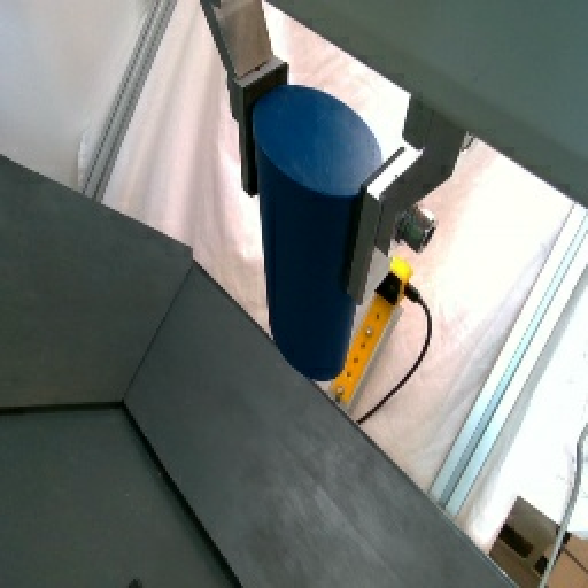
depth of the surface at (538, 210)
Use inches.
Its depth is about 20.1 inches.
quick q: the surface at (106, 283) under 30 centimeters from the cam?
No
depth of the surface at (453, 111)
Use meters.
It's about 0.068 meters away.
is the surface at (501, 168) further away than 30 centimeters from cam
Yes
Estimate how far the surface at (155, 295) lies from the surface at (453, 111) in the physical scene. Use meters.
About 0.540 meters, straight-line.
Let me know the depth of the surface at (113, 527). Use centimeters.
Somewhere near 34.4 centimeters.
